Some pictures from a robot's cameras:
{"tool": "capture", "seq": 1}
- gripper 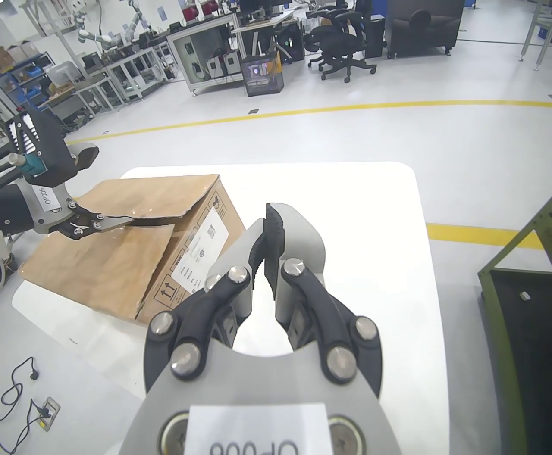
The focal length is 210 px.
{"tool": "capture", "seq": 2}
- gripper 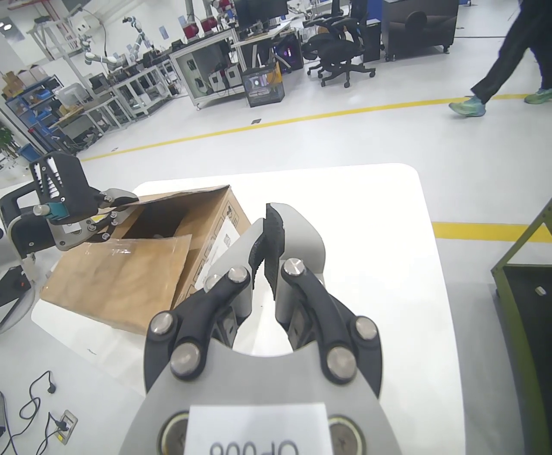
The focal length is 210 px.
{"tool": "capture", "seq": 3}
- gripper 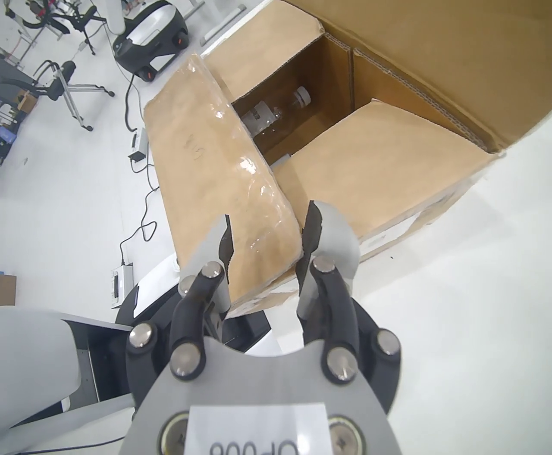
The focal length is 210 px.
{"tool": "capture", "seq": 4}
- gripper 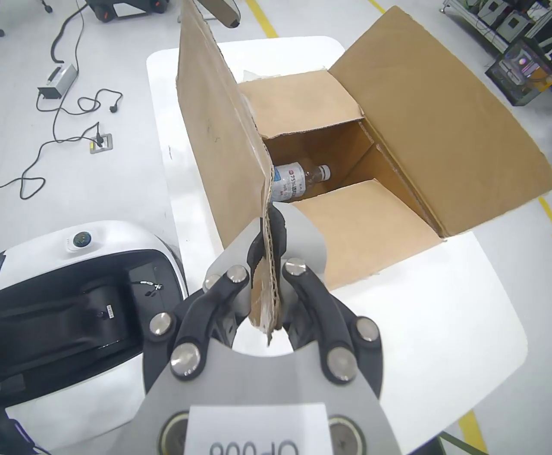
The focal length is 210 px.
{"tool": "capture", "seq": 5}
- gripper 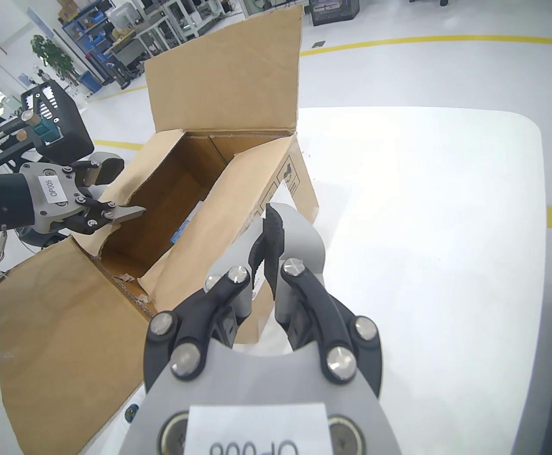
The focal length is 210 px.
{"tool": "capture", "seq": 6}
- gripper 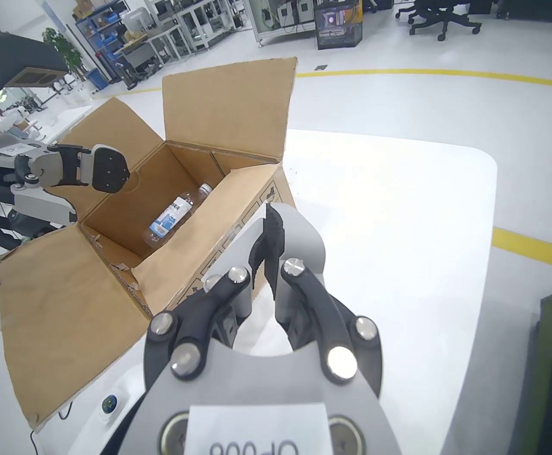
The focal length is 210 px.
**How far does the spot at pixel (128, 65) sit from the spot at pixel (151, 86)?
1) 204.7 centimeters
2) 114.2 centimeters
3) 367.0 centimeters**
2) 114.2 centimeters

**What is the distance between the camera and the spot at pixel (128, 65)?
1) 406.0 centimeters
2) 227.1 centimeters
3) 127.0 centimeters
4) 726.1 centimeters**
1) 406.0 centimeters

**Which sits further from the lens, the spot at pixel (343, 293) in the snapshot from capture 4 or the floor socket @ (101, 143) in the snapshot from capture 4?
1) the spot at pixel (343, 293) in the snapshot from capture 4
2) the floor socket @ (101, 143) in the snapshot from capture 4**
2) the floor socket @ (101, 143) in the snapshot from capture 4

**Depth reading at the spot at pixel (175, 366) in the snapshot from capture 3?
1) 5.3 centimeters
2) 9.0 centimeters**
1) 5.3 centimeters

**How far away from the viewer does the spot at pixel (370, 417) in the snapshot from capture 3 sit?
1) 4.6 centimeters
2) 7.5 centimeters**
1) 4.6 centimeters

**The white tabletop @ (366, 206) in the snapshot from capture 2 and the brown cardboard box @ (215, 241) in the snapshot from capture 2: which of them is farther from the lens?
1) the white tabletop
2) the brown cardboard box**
1) the white tabletop

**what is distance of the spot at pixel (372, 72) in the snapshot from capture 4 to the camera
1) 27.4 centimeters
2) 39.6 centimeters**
1) 27.4 centimeters

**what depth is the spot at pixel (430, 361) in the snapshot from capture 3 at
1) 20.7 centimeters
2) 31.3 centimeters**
1) 20.7 centimeters

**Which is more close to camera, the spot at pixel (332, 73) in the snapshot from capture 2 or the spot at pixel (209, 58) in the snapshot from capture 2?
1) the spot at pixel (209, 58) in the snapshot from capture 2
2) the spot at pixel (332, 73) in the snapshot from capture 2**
2) the spot at pixel (332, 73) in the snapshot from capture 2

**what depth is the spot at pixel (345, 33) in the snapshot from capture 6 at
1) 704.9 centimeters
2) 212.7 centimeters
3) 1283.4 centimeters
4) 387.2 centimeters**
2) 212.7 centimeters

